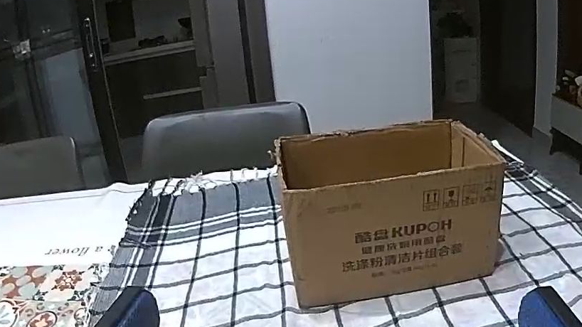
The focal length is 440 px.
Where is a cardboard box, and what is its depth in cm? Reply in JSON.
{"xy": [393, 210], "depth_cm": 43.1}
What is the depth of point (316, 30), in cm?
152.0
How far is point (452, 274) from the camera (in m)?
0.481
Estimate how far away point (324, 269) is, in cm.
45.0
